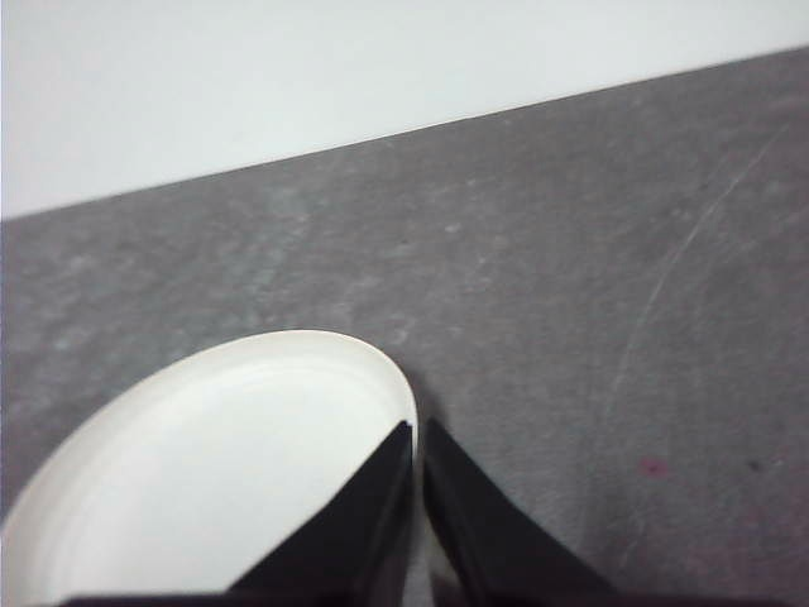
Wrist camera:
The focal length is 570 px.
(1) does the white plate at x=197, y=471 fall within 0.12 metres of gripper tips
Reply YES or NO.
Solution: NO.
